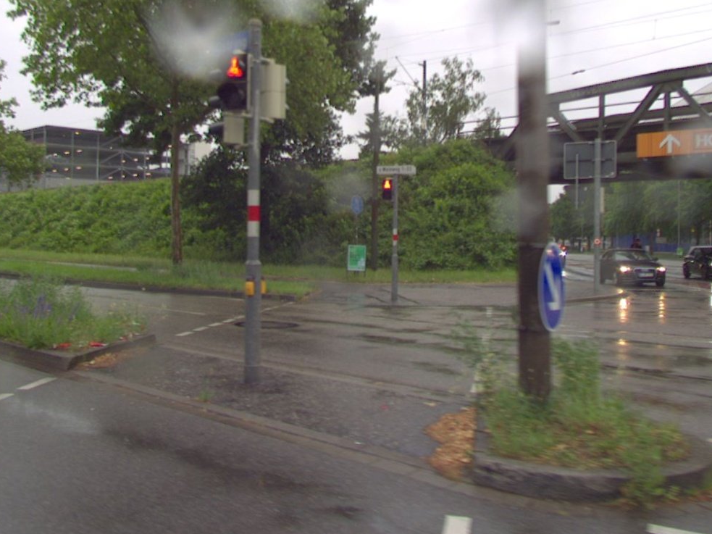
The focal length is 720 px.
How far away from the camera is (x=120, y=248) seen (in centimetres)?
4480

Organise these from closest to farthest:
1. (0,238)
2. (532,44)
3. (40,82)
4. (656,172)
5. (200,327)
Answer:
1. (532,44)
2. (200,327)
3. (40,82)
4. (656,172)
5. (0,238)

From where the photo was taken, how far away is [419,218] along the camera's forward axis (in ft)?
105

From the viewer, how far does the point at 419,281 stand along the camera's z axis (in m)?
24.3

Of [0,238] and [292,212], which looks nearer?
[292,212]

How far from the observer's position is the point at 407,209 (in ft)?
109

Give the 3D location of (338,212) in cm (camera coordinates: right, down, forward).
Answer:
(-90, -275, 3749)

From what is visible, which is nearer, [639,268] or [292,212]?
[639,268]

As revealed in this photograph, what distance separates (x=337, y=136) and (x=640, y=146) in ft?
45.0

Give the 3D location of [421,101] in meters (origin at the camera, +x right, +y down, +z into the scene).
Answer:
(6.70, -16.61, 74.02)

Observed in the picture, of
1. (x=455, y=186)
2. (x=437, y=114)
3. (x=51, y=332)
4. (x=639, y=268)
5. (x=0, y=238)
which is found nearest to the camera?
(x=51, y=332)

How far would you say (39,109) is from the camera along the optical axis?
22.9 meters

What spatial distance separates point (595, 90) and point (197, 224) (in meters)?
23.9

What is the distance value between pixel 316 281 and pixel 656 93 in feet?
58.2

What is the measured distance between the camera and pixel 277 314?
1522 centimetres

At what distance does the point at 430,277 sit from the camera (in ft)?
84.8

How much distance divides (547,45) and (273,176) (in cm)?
2671

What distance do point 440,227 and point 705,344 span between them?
63.7 feet

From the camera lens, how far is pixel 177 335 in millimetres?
10865

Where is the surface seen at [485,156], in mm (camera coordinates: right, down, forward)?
(6457, -5358, 36197)

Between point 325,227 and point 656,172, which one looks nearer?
point 325,227

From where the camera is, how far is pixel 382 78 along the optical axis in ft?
104

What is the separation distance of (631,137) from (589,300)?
16.6 metres
